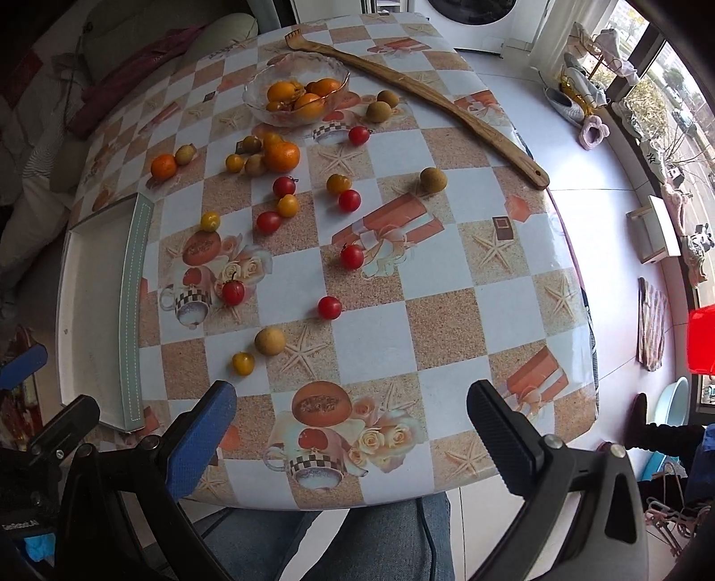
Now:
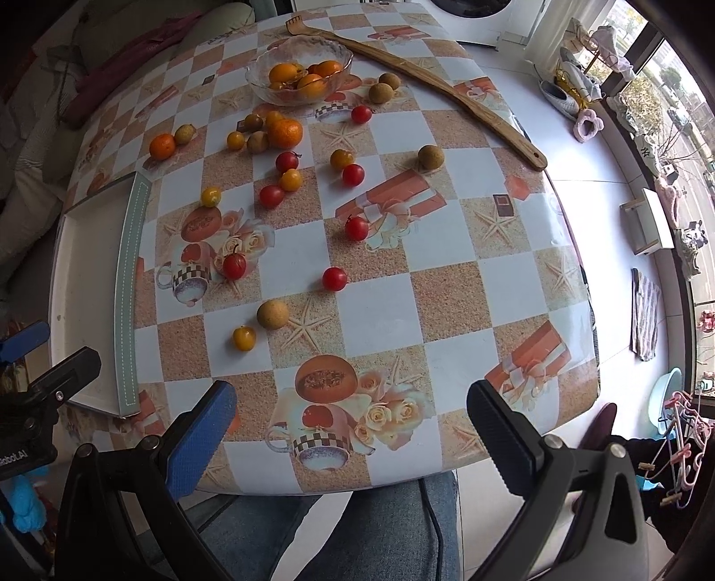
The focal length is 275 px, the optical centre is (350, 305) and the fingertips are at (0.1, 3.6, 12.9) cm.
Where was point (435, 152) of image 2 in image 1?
[437, 174]
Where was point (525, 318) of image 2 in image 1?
[521, 345]
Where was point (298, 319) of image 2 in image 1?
[295, 346]
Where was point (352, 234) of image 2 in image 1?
[347, 262]
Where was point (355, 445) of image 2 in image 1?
[349, 467]
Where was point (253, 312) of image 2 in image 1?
[251, 338]
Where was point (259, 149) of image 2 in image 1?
[258, 172]
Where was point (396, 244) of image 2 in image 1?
[391, 271]
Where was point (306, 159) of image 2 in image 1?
[303, 184]
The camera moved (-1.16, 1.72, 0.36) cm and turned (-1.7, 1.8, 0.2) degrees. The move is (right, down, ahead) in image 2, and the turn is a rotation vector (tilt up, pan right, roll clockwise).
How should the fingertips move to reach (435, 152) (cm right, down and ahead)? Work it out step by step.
Match in image 1: (437, 174)
Lens distortion: too large to triangulate
Estimated depth ~ 22.2 cm
Right of the camera ~ 7.9 cm
Down from the camera ~ -14.5 cm
From the fingertips = (right, down, depth) - fingertips = (7.9, -14.5, 22.2) - (0.1, 3.6, 12.9) = (7.8, -18.1, 9.3) cm
Between the fingers? no
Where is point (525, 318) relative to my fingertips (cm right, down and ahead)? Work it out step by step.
Match in image 1: (521, 345)
Lens distortion: too large to triangulate
Estimated depth ~ 21.9 cm
Right of the camera ~ 16.2 cm
Down from the camera ~ 1.3 cm
From the fingertips = (right, down, depth) - fingertips = (16.2, 1.3, 21.9) - (0.1, 3.6, 12.9) = (16.1, -2.3, 9.0) cm
Between the fingers? no
